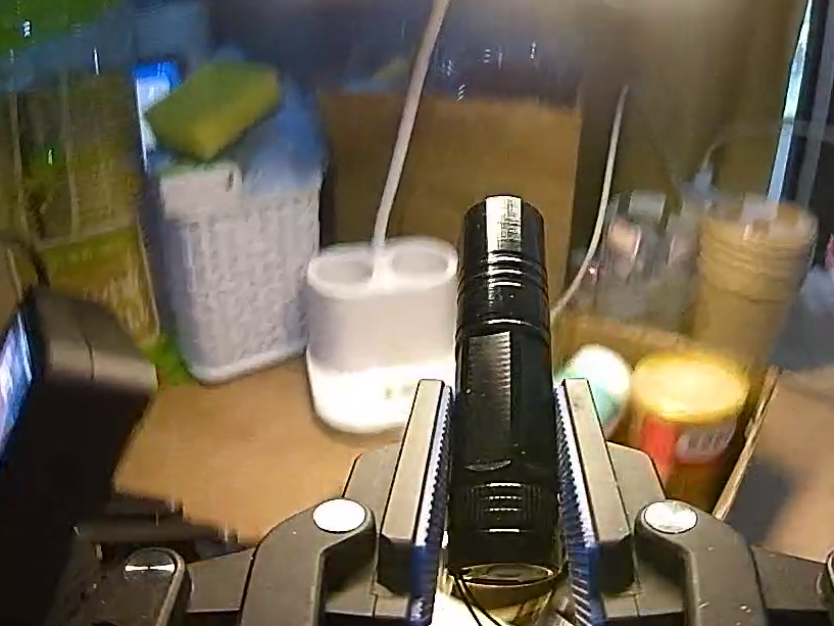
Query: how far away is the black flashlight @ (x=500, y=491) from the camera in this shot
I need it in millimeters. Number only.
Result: 102
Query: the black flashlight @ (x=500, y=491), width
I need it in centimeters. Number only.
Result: 1.8
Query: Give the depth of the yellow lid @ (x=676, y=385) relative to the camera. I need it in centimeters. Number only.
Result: 28.3
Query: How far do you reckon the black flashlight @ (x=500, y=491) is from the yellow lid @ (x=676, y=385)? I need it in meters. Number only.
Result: 0.201
